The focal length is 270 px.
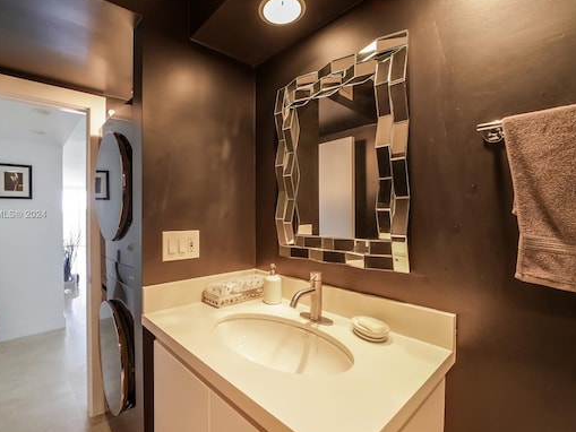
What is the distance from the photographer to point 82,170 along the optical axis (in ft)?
14.9

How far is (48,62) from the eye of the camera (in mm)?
1366

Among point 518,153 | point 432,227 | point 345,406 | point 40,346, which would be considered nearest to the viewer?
point 345,406

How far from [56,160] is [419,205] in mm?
3766

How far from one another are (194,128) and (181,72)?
25 cm

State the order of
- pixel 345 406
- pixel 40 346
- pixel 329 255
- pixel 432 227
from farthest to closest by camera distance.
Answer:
pixel 40 346 > pixel 329 255 > pixel 432 227 > pixel 345 406

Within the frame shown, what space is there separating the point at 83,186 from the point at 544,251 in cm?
785

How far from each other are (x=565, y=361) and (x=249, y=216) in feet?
3.96

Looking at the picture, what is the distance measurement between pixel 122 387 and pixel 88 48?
165cm

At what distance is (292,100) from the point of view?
1.28 meters

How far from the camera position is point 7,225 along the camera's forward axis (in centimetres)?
266

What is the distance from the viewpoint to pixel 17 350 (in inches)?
98.2

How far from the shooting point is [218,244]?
1.34 meters

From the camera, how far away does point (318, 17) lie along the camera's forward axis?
112 cm

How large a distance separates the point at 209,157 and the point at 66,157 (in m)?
3.68

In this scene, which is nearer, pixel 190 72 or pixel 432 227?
pixel 432 227

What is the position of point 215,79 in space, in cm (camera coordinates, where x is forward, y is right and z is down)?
(131, -36, -67)

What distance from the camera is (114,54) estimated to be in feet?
4.34

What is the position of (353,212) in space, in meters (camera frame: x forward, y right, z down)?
(1.11, 0.25, -0.02)

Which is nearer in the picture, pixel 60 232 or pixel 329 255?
pixel 329 255

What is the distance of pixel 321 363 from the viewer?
0.96 meters

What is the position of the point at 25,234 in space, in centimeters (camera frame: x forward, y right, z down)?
(278, -293, 21)

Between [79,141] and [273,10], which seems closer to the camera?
[273,10]
